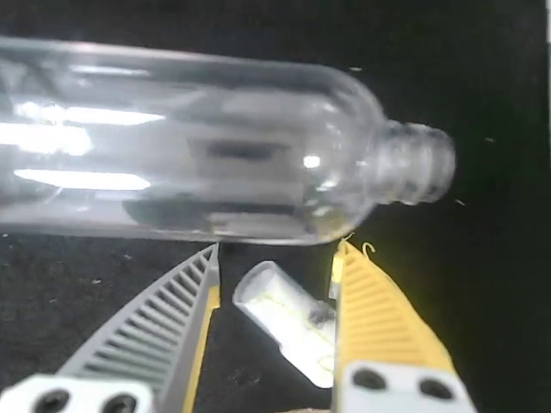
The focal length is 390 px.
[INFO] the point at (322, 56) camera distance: 110 mm
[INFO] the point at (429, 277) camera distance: 137 mm
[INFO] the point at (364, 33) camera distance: 108 mm
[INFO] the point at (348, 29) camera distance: 107 mm
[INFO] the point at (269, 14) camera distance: 106 mm
